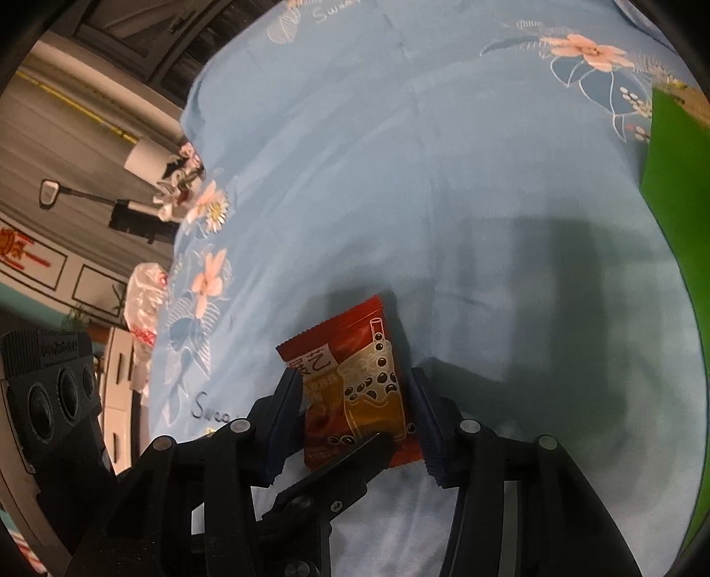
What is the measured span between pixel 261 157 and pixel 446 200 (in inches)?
11.04

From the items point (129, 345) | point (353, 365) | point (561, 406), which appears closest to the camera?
point (561, 406)

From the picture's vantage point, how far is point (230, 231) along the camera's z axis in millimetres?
307

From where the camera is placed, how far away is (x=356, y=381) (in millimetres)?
121

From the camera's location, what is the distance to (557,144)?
11.2cm

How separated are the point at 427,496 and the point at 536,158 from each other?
192 mm

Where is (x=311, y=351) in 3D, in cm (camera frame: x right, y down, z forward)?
(-2.1, 2.4, 13.6)

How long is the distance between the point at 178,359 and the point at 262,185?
23.5 centimetres

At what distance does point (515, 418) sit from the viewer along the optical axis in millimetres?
92

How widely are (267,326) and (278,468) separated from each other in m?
0.14

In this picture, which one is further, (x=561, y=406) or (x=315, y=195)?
(x=315, y=195)

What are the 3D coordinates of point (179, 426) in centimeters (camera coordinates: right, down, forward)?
(-19.2, 13.5, 23.7)

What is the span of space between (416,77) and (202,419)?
1.335 feet

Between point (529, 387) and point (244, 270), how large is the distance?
24.8cm

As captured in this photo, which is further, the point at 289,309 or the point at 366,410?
the point at 289,309

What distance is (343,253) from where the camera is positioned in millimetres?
182

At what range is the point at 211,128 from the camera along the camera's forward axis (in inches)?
17.28

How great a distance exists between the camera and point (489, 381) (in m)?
0.10

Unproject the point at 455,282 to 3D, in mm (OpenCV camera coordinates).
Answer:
(51, -11, 130)

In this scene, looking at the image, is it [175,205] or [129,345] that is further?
[129,345]

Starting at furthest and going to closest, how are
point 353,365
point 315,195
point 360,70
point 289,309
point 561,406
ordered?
point 360,70 > point 315,195 > point 289,309 > point 353,365 > point 561,406

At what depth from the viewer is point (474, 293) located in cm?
12.2

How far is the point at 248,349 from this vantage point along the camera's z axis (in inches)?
8.17
